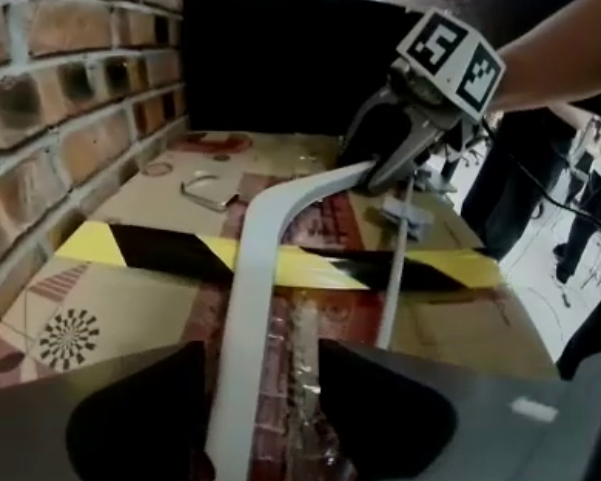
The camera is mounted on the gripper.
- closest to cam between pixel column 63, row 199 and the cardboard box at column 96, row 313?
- the cardboard box at column 96, row 313
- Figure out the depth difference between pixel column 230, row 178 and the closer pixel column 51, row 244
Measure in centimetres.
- 12.4 centimetres
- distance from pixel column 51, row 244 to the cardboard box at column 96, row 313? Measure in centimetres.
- 8.5 centimetres
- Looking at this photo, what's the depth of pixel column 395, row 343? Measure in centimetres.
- 13.3 centimetres
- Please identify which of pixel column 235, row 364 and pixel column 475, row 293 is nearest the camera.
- pixel column 235, row 364
